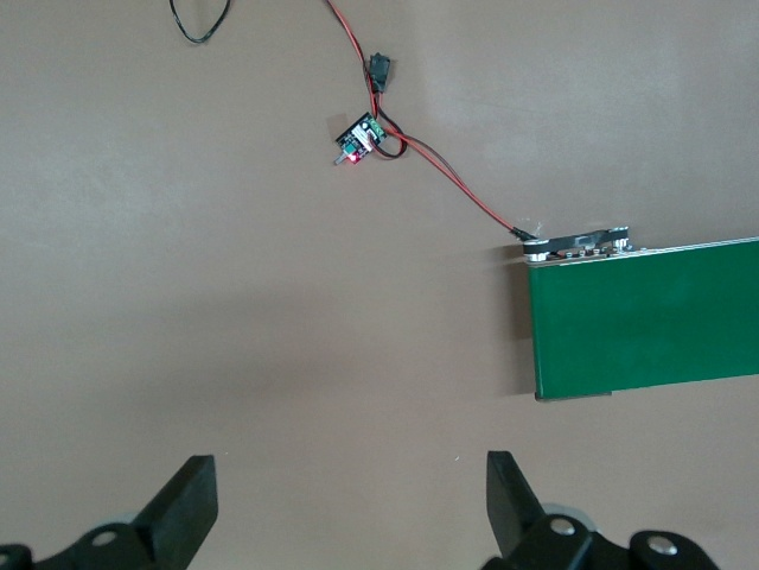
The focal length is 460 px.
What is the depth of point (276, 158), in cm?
53.2
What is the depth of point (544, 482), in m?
0.602
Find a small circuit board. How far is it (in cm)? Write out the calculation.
Position in the image: (364, 133)
Endpoints: (334, 161), (378, 124)
Size in the image = √((378 − 334)² + (161 − 124)²) = 57 px
Real size ≈ 6.4 cm
Depth = focal length × real size ÷ size in the image = 460 × 6.4 ÷ 57 = 51.6 cm
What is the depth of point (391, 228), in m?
0.545
